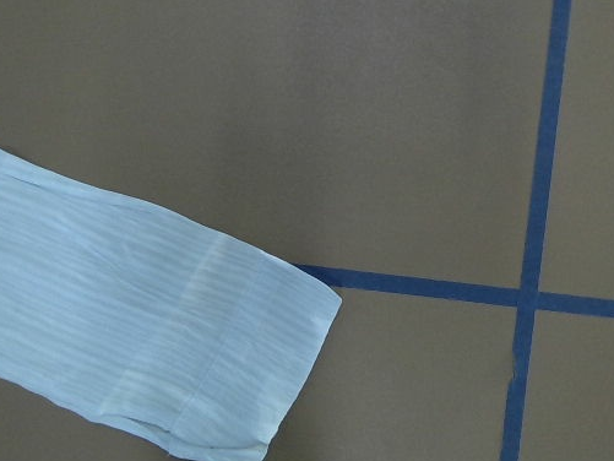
> Estimate the camera's range to the spot at pixel x=569, y=374.
12.0 inches.
> Estimate the camera's range to the spot at pixel x=325, y=3.
12.3 inches.
> Estimate the camera's range to the spot at pixel x=162, y=5.
12.6 inches.
